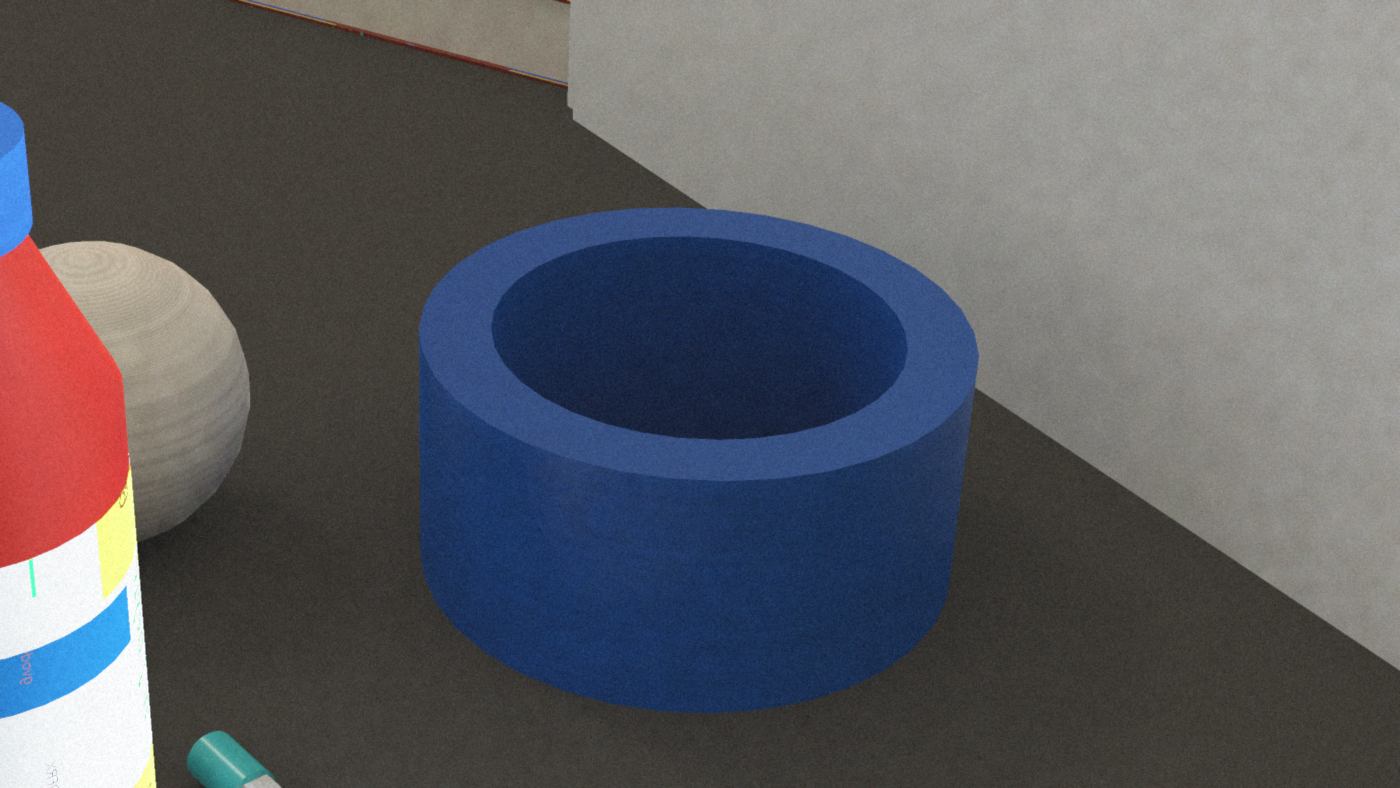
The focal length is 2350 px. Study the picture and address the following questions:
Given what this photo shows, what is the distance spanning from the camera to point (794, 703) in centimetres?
41.4

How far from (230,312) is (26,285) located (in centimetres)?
22.0

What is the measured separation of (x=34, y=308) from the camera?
0.305 m

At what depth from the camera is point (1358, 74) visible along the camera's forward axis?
405 millimetres

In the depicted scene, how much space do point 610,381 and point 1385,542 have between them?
15.3cm

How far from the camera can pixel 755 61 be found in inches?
21.65

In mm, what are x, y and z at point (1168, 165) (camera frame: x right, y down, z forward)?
(89, -43, 448)

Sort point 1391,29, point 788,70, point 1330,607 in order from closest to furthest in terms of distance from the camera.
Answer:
point 1391,29
point 1330,607
point 788,70

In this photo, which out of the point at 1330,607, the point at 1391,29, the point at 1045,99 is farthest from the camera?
the point at 1045,99

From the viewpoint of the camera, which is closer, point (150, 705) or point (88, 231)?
point (150, 705)

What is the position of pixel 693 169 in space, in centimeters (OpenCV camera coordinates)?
(-0.2, -5.6, 58.3)

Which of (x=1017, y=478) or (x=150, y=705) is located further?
(x=1017, y=478)

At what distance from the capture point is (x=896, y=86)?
509mm

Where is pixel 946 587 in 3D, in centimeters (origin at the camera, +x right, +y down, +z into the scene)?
(4.6, 3.6, 44.0)

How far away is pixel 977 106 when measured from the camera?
0.489 m

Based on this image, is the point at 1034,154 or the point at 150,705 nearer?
the point at 150,705

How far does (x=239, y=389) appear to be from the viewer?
1.413 feet

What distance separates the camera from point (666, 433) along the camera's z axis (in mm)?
484

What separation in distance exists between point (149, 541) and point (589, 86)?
21.4 centimetres

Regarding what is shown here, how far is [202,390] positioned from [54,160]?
190mm

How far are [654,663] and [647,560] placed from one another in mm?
21

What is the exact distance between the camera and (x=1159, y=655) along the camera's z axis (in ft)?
1.417
